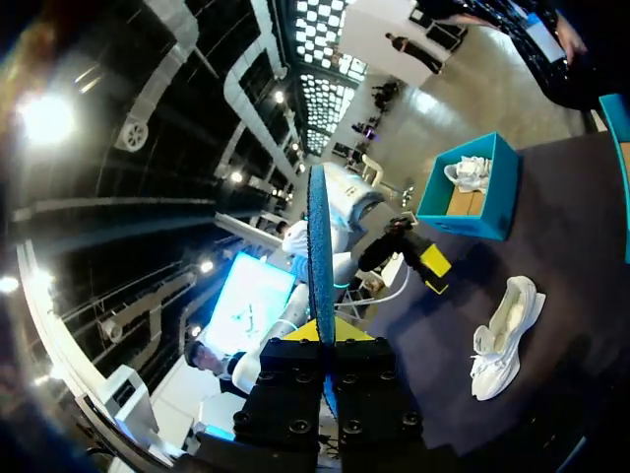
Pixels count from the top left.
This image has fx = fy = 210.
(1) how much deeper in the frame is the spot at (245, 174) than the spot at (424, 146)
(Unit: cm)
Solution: 370 cm.
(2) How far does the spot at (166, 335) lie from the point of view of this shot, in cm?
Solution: 499 cm.
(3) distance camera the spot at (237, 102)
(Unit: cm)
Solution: 457 cm.
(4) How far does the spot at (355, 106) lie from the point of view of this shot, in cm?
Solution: 658 cm.
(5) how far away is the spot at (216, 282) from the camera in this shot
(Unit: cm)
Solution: 694 cm.
